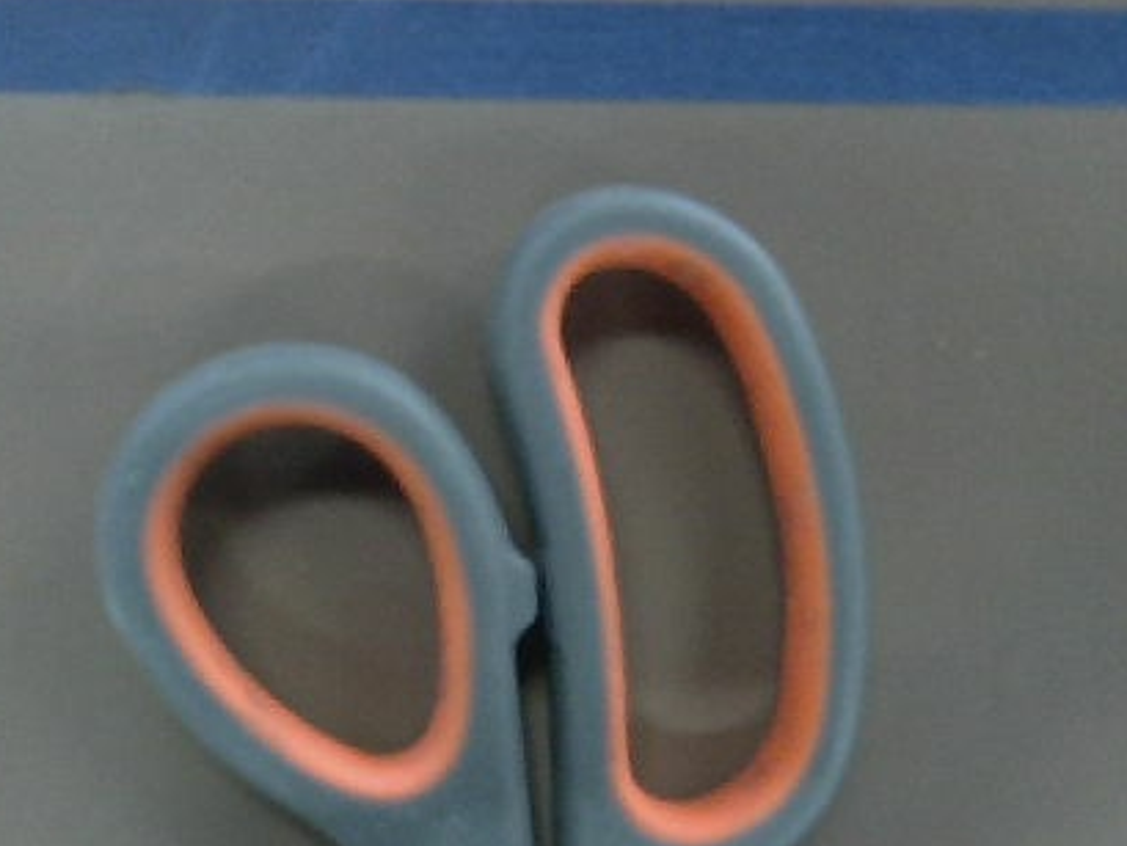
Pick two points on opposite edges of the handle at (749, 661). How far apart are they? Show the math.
Real size ≈ 3.5 cm
Opposite edges: (555, 682), (859, 650)
Size in the image = √((859 − 555)² + (682 − 650)²) = 306 px
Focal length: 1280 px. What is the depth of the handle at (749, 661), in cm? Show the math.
Distance = focal length × real size / size in the image = 1280 × 3.5 / 306 = 14.6 cm
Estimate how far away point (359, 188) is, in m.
0.136
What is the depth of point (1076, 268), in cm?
14.1
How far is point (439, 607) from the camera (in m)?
0.142
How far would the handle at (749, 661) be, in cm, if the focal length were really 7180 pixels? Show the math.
Distance = focal length × real size / size in the image = 7180 × 3.5 / 306 = 82.1 cm
